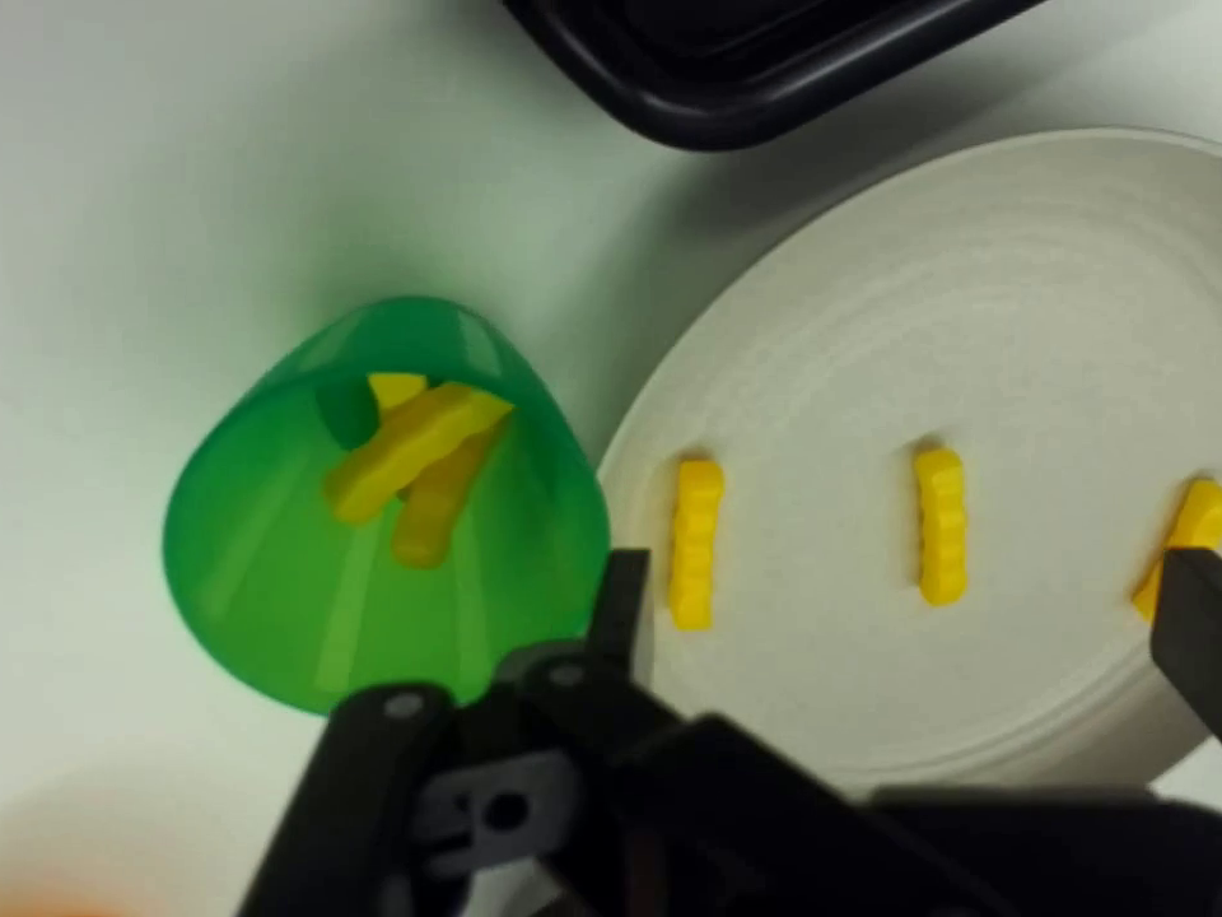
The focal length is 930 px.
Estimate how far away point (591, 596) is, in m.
0.18
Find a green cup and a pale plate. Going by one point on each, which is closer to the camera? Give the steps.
Green cup: at (335, 613), depth ~ 20.2 cm
Pale plate: at (1046, 280), depth ~ 25.8 cm
Comparison: 20.2 < 25.8
Answer: green cup
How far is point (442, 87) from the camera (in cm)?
20.6
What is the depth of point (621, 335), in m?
0.24
